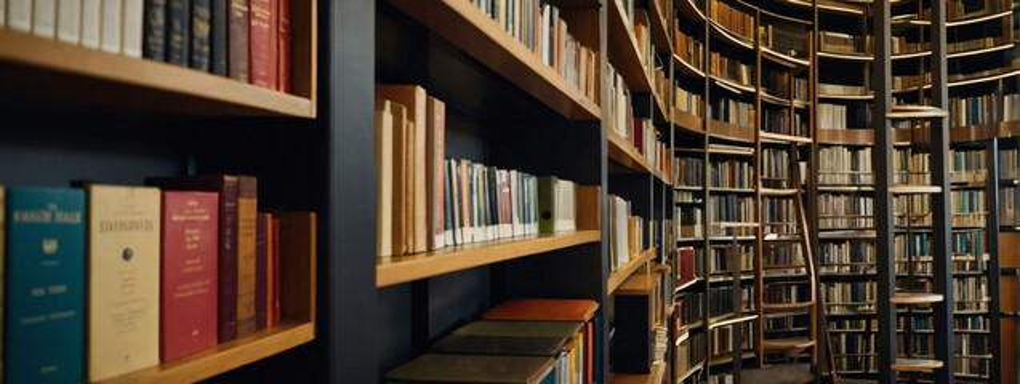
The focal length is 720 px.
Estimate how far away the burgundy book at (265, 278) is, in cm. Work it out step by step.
Edges: (265, 213), (264, 329)
Physical size: about 12.2 cm
Size in the image = sqrt((265 - 264)^2 + (329 - 213)^2) = 116 px
Distance from the camera = focal length * physical size / size in the image = 720 * 12.2 / 116 = 75.7 cm
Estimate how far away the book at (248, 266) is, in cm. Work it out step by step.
Edges: (248, 175), (246, 335)
Physical size: about 16.2 cm
Size in the image = sqrt((248 - 246)^2 + (335 - 175)^2) = 160 px
Distance from the camera = focal length * physical size / size in the image = 720 * 16.2 / 160 = 72.9 cm
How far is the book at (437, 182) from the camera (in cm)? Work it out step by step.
Edges: (436, 98), (435, 249)
Physical size: about 23.0 cm
Size in the image = sqrt((436 - 435)^2 + (249 - 98)^2) = 151 px
Distance from the camera = focal length * physical size / size in the image = 720 * 23.0 / 151 = 109.7 cm
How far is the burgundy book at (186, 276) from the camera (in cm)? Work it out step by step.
Edges: (189, 191), (189, 356)
Physical size: about 15.1 cm
Size in the image = 356 - 191 = 165 px
Distance from the camera = focal length * physical size / size in the image = 720 * 15.1 / 165 = 65.9 cm
